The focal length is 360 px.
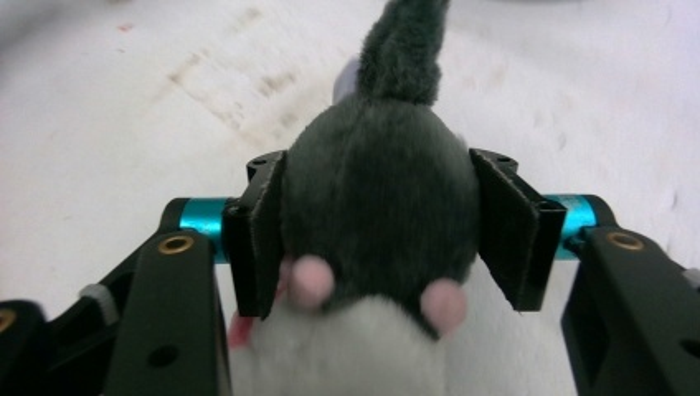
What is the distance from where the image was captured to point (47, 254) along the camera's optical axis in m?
0.179

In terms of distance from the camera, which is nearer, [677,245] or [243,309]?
[243,309]

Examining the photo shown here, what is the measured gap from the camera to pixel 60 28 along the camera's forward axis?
0.292m

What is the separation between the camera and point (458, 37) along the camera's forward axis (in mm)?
188

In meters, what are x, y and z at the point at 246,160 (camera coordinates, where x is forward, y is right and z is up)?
(0.179, -0.051, 0.018)

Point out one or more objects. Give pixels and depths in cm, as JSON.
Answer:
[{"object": "grey plush toy", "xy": [380, 190], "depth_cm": 8.4}]

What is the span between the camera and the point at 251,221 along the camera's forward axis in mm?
73

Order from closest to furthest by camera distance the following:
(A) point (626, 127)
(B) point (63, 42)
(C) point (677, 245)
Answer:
(C) point (677, 245)
(A) point (626, 127)
(B) point (63, 42)

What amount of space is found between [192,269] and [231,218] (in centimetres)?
1.3

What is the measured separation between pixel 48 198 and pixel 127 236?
6.8 cm

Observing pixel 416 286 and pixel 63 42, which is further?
pixel 63 42

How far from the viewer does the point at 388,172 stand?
84 mm

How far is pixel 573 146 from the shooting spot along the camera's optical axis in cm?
14.5

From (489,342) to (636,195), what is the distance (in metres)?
0.077

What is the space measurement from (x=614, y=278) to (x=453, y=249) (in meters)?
0.033

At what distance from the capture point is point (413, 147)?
0.085m

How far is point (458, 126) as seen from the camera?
161 millimetres

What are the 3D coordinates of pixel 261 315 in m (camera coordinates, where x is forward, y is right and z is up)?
(0.080, -0.020, -0.027)
